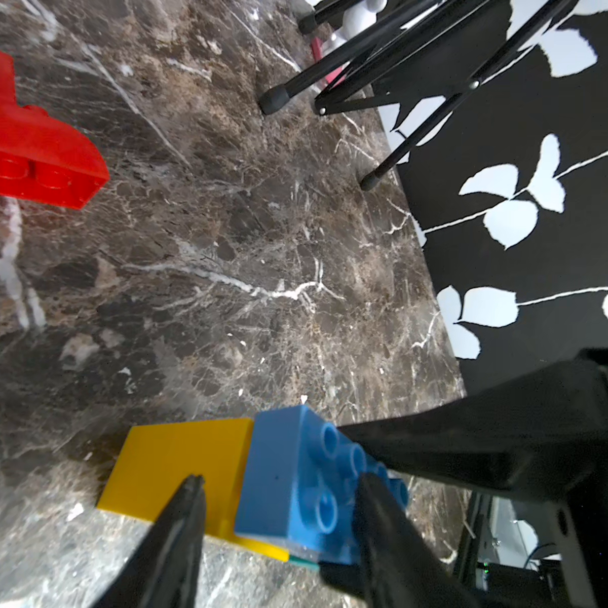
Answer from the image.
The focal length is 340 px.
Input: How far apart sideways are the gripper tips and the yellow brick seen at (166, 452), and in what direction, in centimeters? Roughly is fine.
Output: 4 centimetres to the left
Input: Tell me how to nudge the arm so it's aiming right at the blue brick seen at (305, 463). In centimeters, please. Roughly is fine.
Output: 1 centimetre to the right; 1 centimetre up
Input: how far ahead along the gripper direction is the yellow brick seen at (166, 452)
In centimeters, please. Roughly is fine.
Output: roughly 3 centimetres
